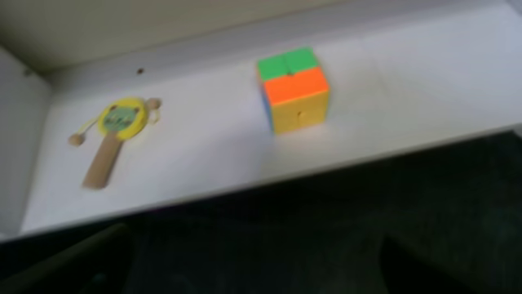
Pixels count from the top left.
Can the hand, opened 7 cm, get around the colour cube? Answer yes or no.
yes
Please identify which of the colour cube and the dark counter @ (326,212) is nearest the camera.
the colour cube
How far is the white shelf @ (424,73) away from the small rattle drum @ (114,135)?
roughly 32.3 cm
